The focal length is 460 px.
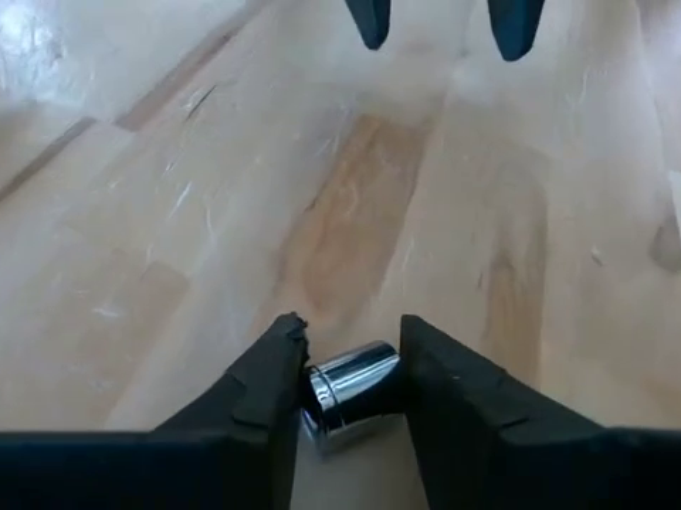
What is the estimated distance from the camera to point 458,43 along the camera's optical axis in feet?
0.498

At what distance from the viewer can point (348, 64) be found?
0.140m

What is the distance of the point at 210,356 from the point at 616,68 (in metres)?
0.154

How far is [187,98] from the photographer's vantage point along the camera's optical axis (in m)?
0.124

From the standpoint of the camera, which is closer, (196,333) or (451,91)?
(196,333)

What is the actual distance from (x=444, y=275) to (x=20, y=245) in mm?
90

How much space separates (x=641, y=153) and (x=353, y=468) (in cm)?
11.5

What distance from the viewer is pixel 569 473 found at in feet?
0.152

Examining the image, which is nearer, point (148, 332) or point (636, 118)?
point (148, 332)

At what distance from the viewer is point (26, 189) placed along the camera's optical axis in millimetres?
101

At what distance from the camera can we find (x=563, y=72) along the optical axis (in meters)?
0.148

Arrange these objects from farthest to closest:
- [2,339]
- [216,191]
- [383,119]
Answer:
[383,119] → [216,191] → [2,339]

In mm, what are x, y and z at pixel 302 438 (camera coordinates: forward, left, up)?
(75, 6, -30)

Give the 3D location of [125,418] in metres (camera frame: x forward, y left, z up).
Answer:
(0.077, 0.037, -0.028)

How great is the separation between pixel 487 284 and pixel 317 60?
8.5 cm

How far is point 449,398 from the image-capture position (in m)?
0.075

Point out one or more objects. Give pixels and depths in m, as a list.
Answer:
- short shiny silver socket [348, 383]: 0.078 m

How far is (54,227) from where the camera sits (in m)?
0.096
